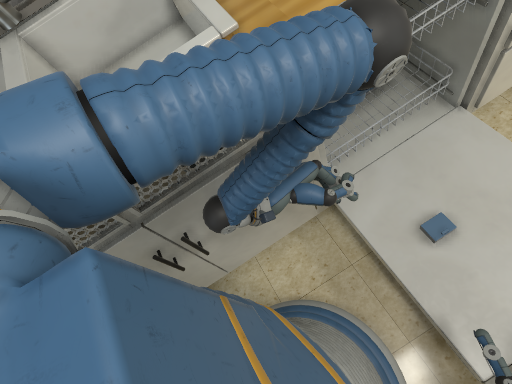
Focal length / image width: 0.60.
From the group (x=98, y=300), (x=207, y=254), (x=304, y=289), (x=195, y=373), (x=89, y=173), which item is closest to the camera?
(x=98, y=300)

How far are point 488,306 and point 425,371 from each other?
296 millimetres

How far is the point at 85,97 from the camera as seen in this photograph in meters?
0.25

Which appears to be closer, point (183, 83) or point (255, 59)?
point (183, 83)

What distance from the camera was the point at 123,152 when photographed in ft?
0.80

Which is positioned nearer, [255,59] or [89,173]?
[89,173]

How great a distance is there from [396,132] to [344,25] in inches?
38.64

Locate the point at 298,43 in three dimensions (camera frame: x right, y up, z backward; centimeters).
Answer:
(4.1, 14.5, -30.7)

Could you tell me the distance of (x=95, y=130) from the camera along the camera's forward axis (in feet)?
0.79

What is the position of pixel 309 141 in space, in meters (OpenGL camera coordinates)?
(0.082, 0.077, -0.482)

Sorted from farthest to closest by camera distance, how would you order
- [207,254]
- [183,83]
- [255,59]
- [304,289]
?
[304,289]
[207,254]
[255,59]
[183,83]

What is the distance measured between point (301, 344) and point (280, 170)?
0.921 ft

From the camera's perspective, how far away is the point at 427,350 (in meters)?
1.02

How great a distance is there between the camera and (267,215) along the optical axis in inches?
22.47

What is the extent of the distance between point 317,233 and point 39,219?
1.15 metres

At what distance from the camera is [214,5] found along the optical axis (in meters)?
0.56

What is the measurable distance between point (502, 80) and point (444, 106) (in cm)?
18.6

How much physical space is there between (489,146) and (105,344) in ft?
4.25

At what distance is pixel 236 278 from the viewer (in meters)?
1.30

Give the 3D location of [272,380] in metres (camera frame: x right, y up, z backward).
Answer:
(0.017, -0.198, -0.331)

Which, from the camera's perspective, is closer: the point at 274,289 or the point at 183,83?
the point at 183,83

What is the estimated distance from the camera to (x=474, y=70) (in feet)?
3.39

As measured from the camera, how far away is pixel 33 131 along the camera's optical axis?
0.21 metres
